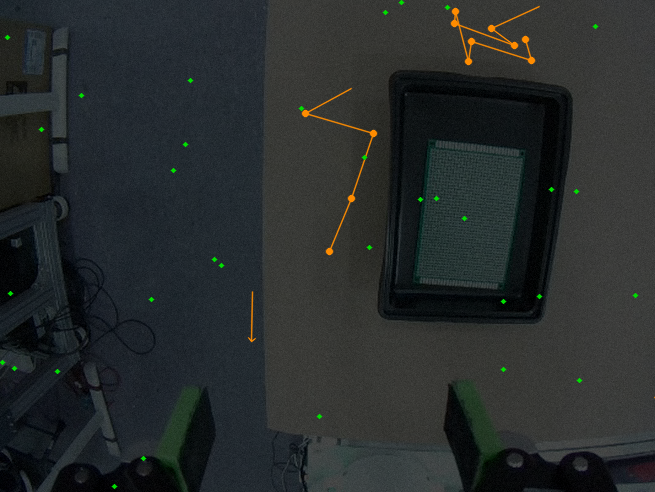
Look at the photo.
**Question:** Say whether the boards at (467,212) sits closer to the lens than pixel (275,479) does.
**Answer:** yes

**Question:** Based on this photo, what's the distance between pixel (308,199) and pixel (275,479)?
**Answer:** 163 cm

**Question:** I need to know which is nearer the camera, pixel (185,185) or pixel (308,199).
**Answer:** pixel (308,199)

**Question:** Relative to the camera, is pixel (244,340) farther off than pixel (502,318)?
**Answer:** yes

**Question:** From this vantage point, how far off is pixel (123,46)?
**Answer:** 116 cm

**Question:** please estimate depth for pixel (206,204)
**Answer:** 129 cm

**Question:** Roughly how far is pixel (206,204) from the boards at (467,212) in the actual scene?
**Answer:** 106 cm

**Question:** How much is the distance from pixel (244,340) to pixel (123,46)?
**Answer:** 103 cm

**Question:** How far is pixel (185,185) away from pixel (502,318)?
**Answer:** 113 cm

